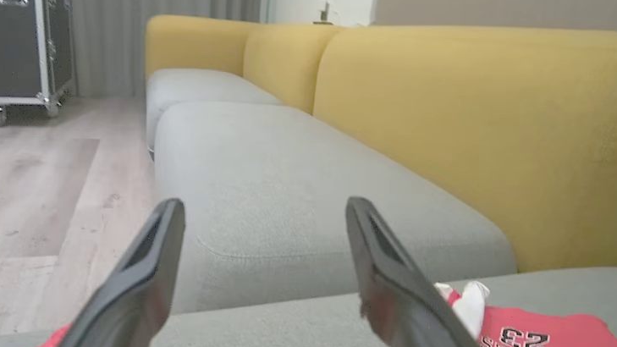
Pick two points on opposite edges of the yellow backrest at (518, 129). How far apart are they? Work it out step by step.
True size ≈ 43.1 cm
Opposite edges: (515, 251), (522, 29)
Size in pixels = √((522 - 515)² + (251 - 29)²) = 222 px
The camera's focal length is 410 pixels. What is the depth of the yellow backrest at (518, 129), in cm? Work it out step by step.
Distance = focal length · true size / size in pixels = 410 · 43.1 / 222 = 79.6 cm
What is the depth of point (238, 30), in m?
2.590
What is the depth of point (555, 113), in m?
0.678
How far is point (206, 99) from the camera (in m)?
1.580
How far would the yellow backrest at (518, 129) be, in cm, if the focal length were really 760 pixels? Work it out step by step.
Distance = focal length · true size / size in pixels = 760 · 43.1 / 222 = 147.5 cm
